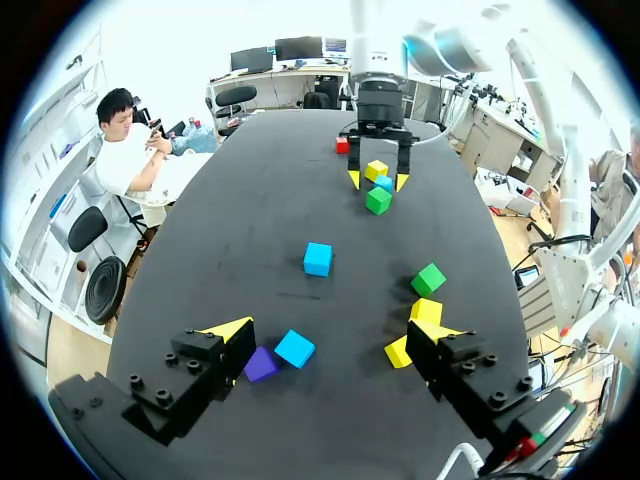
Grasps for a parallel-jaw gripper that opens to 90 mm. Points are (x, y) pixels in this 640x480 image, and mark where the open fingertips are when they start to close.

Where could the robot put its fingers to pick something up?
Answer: [[299, 260], [338, 266]]

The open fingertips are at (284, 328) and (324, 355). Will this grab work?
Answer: Yes

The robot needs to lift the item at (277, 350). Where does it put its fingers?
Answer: [[278, 337], [317, 364]]

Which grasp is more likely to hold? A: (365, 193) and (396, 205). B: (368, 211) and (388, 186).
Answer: A

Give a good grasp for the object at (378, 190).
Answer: [[360, 190], [400, 210]]

